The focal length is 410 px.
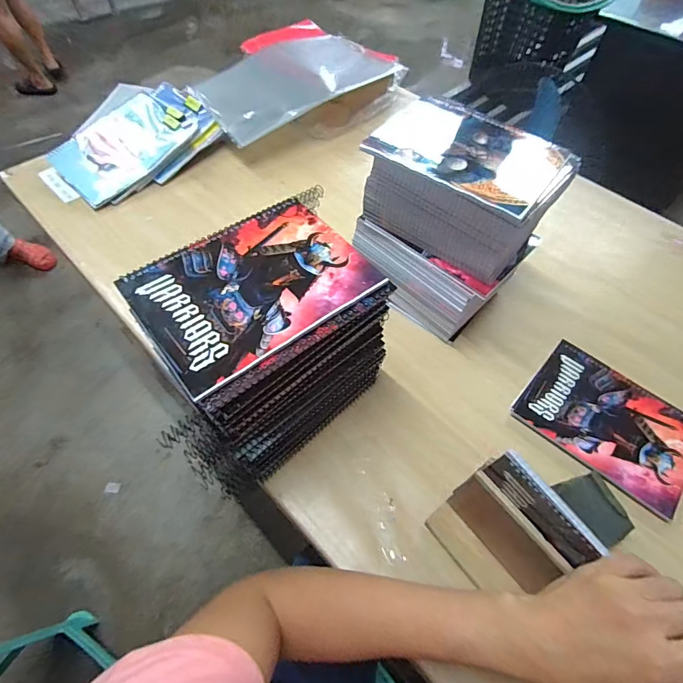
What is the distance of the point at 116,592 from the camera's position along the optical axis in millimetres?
1233

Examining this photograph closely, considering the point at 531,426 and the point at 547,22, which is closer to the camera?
the point at 531,426

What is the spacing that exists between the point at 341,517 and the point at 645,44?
7.899ft

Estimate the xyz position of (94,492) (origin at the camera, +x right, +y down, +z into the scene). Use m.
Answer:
(-0.840, 0.514, 1.391)

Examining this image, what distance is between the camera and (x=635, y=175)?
2.074 meters

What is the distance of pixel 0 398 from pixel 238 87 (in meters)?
1.541

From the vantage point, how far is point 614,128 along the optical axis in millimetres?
2034

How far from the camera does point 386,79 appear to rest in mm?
938

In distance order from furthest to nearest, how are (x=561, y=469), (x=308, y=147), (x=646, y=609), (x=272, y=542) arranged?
(x=272, y=542)
(x=308, y=147)
(x=561, y=469)
(x=646, y=609)

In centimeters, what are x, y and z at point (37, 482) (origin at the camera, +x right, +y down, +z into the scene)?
(-105.7, 49.1, 142.1)

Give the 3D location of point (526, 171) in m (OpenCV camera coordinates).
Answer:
(0.205, -0.189, 0.453)

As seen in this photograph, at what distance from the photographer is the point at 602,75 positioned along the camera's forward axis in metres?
1.934

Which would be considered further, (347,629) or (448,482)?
(448,482)

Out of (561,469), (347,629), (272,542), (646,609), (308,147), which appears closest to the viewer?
(646,609)

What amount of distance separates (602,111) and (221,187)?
2110mm

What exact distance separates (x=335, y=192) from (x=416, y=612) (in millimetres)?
722

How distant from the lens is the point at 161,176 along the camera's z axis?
803mm

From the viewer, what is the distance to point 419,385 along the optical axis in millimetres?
561

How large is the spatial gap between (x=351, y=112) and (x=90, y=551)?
1491 mm

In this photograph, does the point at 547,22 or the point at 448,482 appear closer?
the point at 448,482

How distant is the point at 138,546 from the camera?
1306mm

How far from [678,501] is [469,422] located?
24.7 centimetres

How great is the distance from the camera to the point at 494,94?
2021 mm
